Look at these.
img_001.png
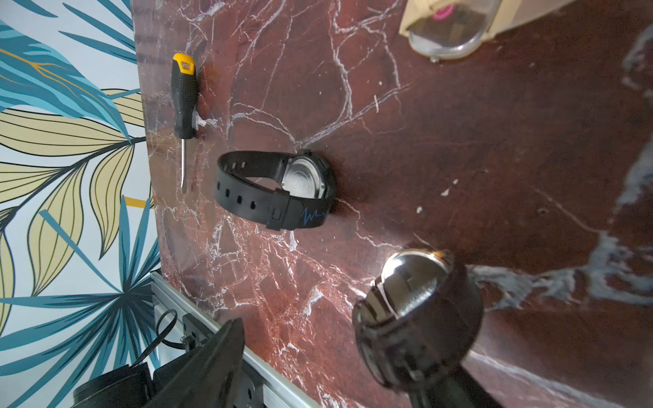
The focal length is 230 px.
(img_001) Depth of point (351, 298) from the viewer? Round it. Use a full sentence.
Point (351, 298) sits 16cm from the camera.
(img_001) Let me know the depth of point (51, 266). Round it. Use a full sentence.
Point (51, 266) sits 40cm from the camera.
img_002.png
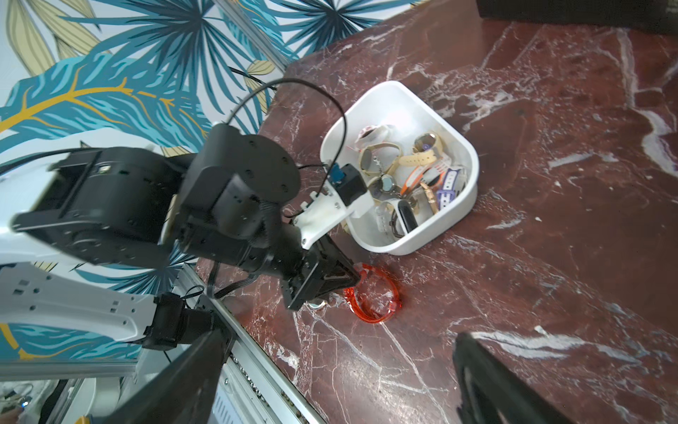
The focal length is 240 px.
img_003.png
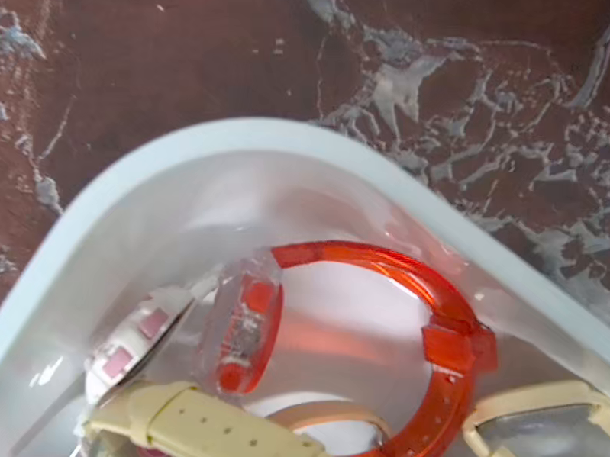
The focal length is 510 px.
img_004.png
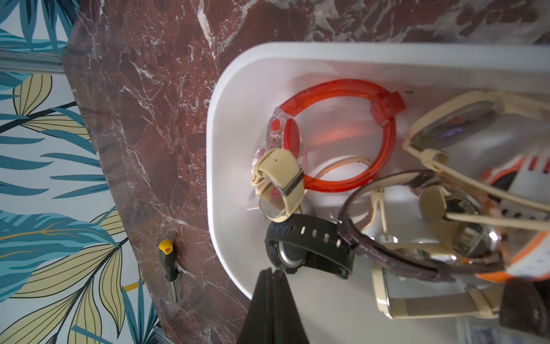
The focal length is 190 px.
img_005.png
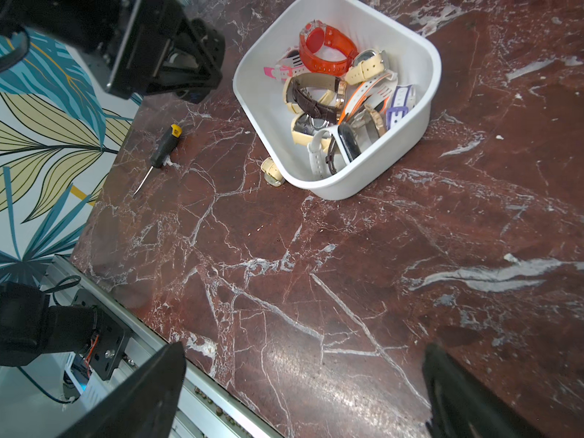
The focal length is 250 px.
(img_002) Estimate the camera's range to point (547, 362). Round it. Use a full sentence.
Point (547, 362) lies at roughly 21cm from the camera.
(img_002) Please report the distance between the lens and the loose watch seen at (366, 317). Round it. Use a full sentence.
The loose watch seen at (366, 317) appears at a camera distance of 32cm.
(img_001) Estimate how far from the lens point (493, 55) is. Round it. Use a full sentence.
The distance from the camera to point (493, 55) is 10cm.
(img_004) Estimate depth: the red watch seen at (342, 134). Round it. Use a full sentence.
In camera coordinates, the red watch seen at (342, 134) has a depth of 14cm.
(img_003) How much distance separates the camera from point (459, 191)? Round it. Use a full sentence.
Relative to the camera, point (459, 191) sits at a depth of 17cm.
